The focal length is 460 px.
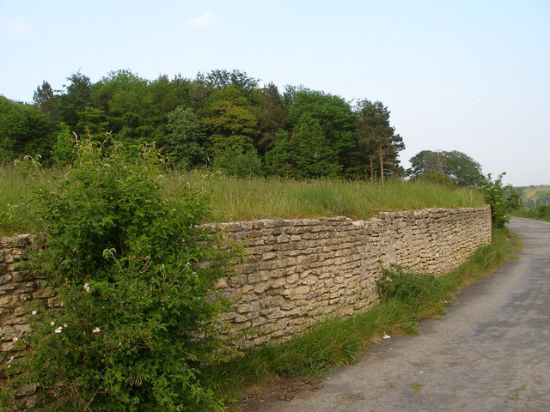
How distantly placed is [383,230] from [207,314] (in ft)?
18.1

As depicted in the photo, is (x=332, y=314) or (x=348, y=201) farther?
(x=348, y=201)

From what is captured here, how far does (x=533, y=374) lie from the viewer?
5.45 meters

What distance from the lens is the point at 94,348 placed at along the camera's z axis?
3.61m

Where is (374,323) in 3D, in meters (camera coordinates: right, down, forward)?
(1.57, 1.86, 7.33)

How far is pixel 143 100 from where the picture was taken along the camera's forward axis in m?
46.5

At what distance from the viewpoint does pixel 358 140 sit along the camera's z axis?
52.4m

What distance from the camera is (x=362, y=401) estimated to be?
16.1ft

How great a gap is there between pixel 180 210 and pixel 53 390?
181cm

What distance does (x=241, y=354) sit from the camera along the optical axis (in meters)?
4.48

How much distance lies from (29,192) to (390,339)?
18.0 ft

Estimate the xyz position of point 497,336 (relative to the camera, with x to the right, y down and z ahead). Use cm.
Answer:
(344, 203, 718)

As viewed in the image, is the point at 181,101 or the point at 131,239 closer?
the point at 131,239

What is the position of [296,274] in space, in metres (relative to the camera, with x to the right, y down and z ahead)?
(0.29, 0.95, 6.46)

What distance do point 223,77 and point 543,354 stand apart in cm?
6321

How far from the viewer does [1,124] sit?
3362 centimetres

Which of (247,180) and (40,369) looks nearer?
(40,369)

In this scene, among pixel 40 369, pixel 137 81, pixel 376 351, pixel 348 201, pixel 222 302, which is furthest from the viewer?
pixel 137 81

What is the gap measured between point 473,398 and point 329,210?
388 cm

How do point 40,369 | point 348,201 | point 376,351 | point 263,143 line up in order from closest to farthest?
point 40,369 → point 376,351 → point 348,201 → point 263,143

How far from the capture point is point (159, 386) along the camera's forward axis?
11.9 feet

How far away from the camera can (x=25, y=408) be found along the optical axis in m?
3.70

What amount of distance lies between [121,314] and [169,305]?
378 millimetres
